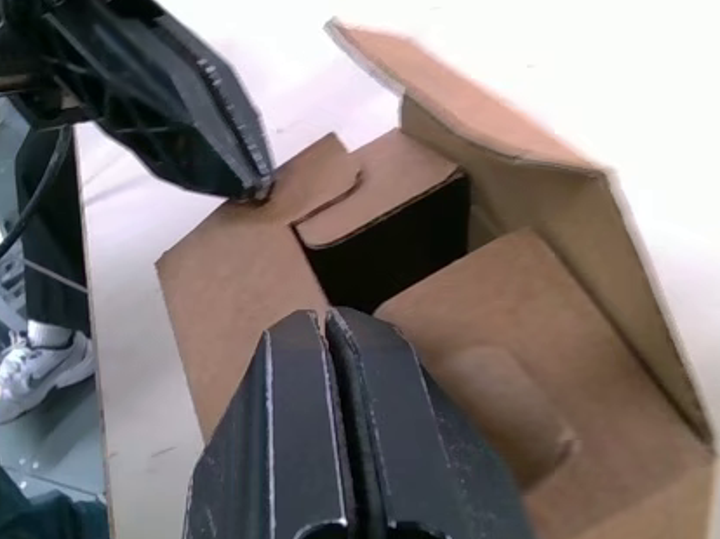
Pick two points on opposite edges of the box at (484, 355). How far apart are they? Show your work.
Physical span: about 9.7 cm
Edge pixels: (260, 207), (710, 504)
Span in the image = sqrt((710 - 260)^2 + (504 - 207)^2) = 539 px
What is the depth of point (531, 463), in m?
0.088
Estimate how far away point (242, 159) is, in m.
0.150
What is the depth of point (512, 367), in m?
0.096
